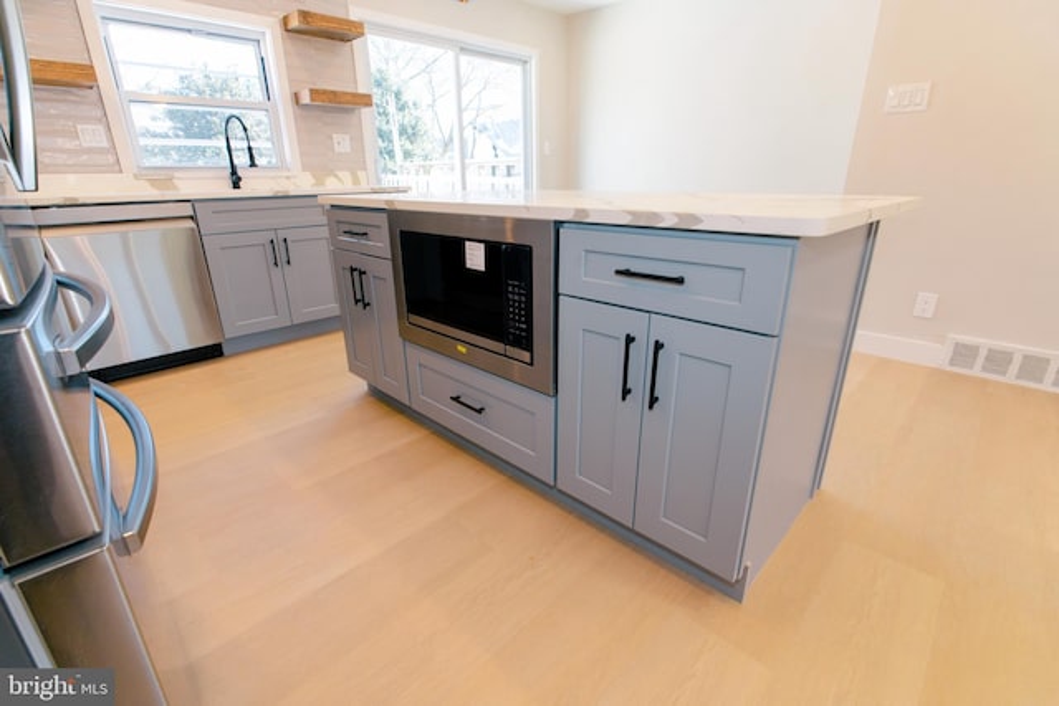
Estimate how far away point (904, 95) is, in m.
2.475
